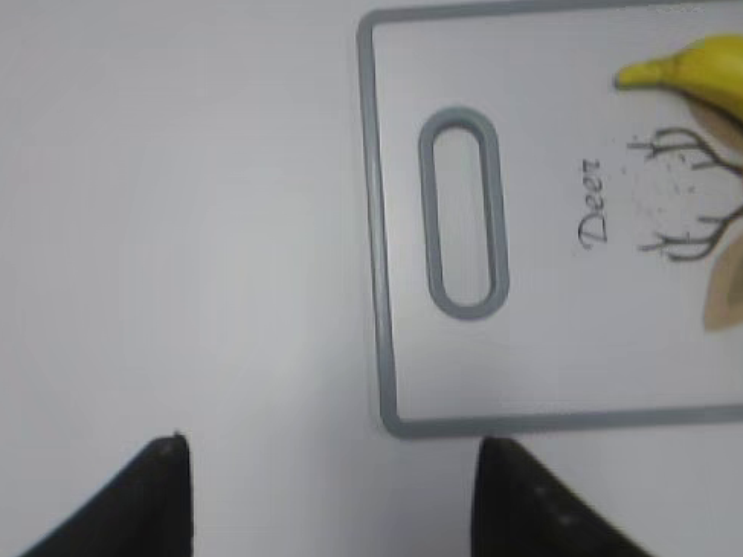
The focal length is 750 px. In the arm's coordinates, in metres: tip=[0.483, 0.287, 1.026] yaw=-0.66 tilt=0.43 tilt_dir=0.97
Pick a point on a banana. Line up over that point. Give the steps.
Banana: at (739, 74)
Where the gripper would land: (337, 398)
Offset right in the image: about 0.185 m
Offset up in the image: about 0.154 m
Image right, in the arm's axes = (cos(yaw), sin(yaw)) = (cos(-0.66), sin(-0.66)) = (0.790, -0.613)
Image up, in the arm's axes = (-sin(yaw), cos(yaw)) = (0.613, 0.790)
Move = offset right * image right + offset up * image up = 0.185 * (0.790, -0.613) + 0.154 * (0.613, 0.790) = (0.241, 0.008) m
New position = tip + move = (0.483, 0.287) + (0.241, 0.008) = (0.724, 0.295) m
Distance to move = sqrt(0.241^2 + 0.008^2) = 0.241 m
Lined up already (within 0.02 m)? 0.241 >= 0.02, so no
